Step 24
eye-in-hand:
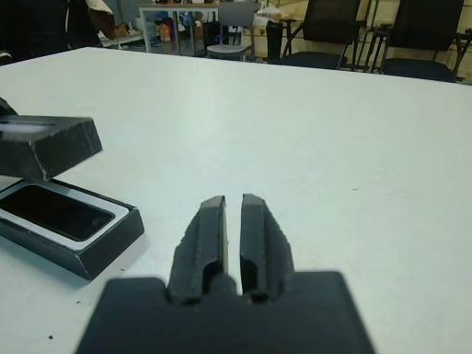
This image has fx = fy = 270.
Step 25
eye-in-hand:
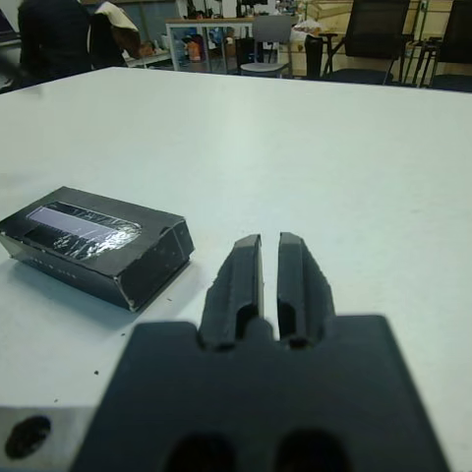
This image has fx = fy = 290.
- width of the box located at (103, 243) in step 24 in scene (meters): 0.054
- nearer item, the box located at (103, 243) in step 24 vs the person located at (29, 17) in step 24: box
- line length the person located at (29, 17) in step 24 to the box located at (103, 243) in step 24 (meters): 1.892
